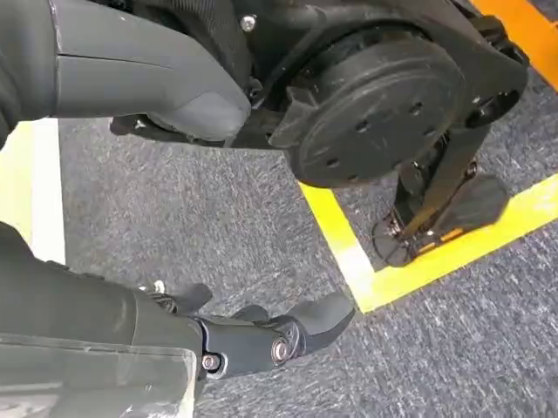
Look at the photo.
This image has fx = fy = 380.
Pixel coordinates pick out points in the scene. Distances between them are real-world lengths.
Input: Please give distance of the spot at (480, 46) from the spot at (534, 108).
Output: around 503 mm
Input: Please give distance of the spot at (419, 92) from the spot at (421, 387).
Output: around 600 mm
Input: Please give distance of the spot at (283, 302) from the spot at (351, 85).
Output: around 691 mm
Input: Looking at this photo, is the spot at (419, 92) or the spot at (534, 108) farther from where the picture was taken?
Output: the spot at (534, 108)
